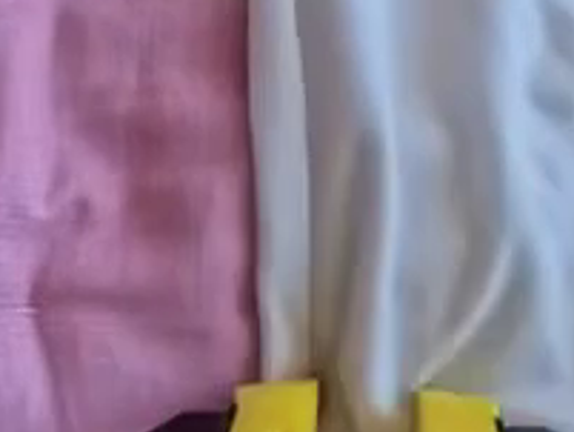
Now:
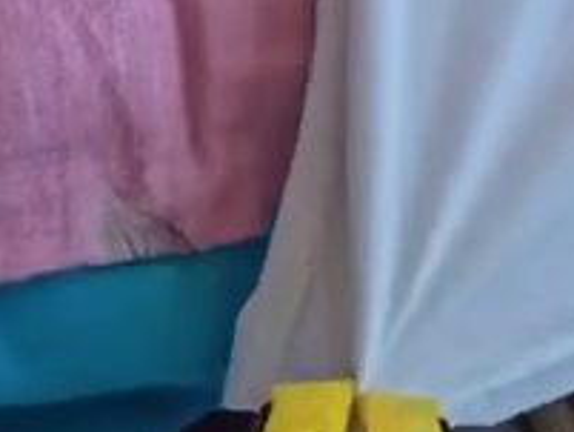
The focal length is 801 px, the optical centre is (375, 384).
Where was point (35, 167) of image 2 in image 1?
out of view
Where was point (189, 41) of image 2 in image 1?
[48, 427]
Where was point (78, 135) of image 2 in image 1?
out of view
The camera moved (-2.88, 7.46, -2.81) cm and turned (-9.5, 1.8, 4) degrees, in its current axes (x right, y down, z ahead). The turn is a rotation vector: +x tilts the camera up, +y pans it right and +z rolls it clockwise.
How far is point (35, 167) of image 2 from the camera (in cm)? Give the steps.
In image 1: out of view, so can't triangulate
Depth ≈ 17.9 cm
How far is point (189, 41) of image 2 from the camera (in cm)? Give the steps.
In image 1: (48, 427)
Lens distortion: too large to triangulate
Depth ≈ 19.1 cm
